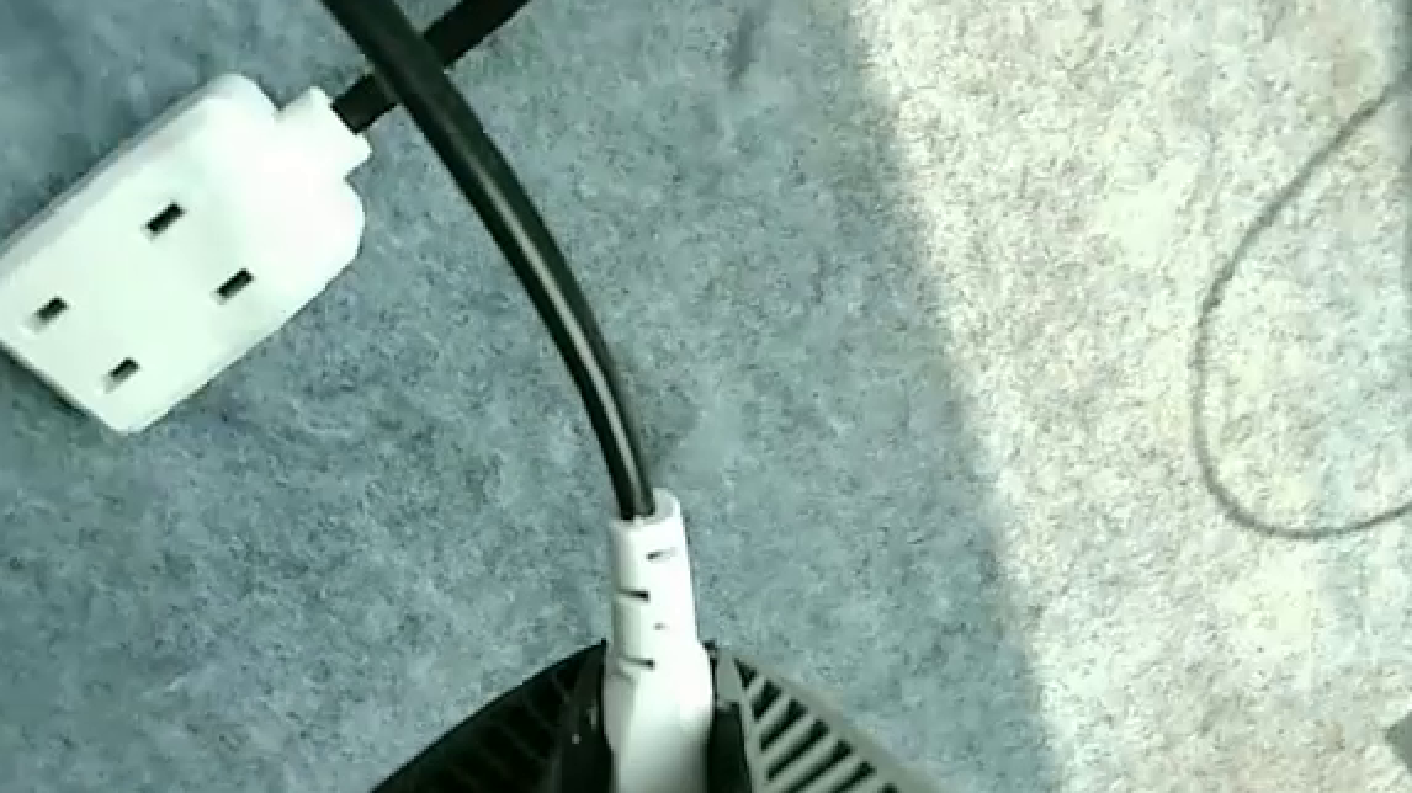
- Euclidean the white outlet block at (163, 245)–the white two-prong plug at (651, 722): 10 cm.
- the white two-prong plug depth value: 12 cm.
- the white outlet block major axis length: 6 cm.
